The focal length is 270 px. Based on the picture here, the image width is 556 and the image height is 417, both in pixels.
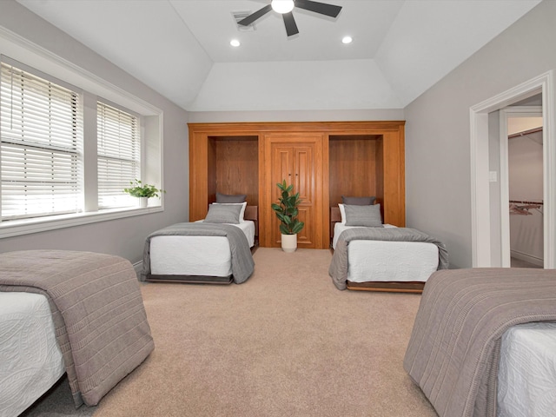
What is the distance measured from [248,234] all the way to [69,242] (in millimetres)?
2458

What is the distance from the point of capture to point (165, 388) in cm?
150

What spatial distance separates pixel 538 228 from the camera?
396 centimetres

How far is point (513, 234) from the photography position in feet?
14.4

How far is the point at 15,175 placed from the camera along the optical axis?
2.42 m

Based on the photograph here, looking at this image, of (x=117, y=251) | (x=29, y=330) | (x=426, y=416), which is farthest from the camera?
(x=117, y=251)

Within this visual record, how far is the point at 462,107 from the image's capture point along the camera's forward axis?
3.25m

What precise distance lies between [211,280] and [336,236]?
224 centimetres

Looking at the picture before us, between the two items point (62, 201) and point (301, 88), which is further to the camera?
point (301, 88)

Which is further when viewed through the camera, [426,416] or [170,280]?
[170,280]

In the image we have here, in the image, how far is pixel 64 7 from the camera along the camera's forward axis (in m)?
2.33

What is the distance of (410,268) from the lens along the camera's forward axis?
2.94 meters

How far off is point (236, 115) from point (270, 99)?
71 centimetres

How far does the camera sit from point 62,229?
8.43ft

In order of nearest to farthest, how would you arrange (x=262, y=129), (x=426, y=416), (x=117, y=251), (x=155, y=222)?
(x=426, y=416)
(x=117, y=251)
(x=155, y=222)
(x=262, y=129)

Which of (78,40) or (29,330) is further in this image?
(78,40)

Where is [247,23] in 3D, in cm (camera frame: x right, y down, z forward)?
(-31, -186, 271)

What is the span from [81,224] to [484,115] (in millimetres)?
4483

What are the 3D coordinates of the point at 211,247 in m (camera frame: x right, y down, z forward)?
(-0.77, 0.45, 3.14)

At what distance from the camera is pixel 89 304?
52.1 inches

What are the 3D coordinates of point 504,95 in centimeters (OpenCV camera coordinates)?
(217, -108, 260)

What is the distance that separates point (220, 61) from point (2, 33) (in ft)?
9.70

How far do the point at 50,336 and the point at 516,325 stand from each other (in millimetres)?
1881
